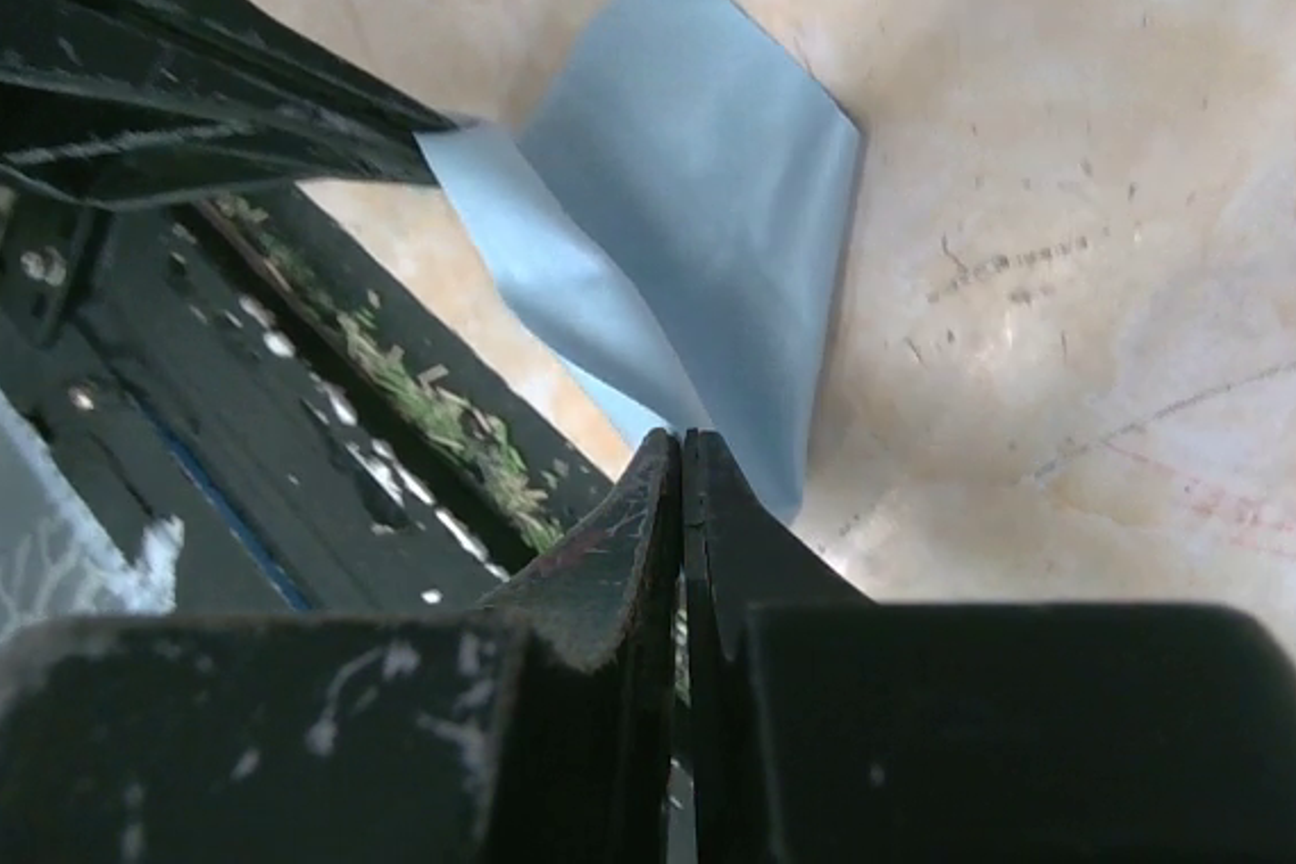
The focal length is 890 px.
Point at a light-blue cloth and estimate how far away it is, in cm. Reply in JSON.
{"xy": [658, 228], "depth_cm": 21.0}
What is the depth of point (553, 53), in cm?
22.8
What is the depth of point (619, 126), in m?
0.217
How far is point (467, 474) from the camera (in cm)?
26.6
